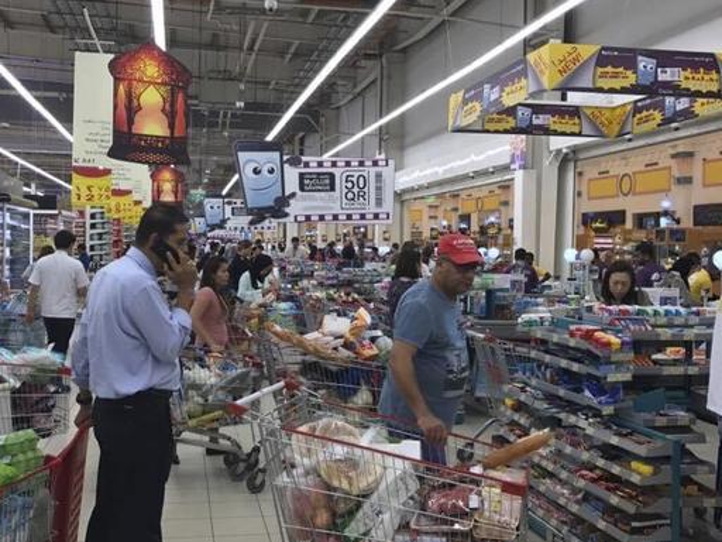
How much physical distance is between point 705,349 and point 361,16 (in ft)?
51.7

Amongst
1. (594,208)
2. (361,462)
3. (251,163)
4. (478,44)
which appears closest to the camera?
(361,462)

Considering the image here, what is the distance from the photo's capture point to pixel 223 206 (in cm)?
3139

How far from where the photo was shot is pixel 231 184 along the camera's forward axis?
4241 cm

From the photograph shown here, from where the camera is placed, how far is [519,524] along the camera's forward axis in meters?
2.71

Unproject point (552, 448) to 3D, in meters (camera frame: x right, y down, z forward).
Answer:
(1.05, 0.98, 4.42)

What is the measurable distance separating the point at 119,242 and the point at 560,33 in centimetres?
909

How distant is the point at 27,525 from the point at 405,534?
131cm

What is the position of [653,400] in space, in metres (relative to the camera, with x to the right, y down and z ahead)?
(1.47, 0.65, 4.05)

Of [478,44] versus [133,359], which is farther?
[478,44]

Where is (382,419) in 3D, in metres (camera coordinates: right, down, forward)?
(0.10, 0.66, 3.52)

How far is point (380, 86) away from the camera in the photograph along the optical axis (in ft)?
78.7

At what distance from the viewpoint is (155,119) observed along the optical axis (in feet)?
30.5

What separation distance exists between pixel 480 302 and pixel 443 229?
1286 centimetres

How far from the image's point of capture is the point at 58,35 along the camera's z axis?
20.6 m

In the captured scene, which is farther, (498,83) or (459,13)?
(459,13)

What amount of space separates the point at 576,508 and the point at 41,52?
20.4 meters

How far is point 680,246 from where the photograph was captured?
11816 mm

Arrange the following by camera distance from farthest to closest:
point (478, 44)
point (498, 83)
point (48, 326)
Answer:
point (478, 44) > point (498, 83) > point (48, 326)

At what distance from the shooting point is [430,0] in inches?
780

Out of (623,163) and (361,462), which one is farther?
(623,163)

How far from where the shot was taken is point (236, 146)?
12.4 metres

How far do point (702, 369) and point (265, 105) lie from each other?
2631cm
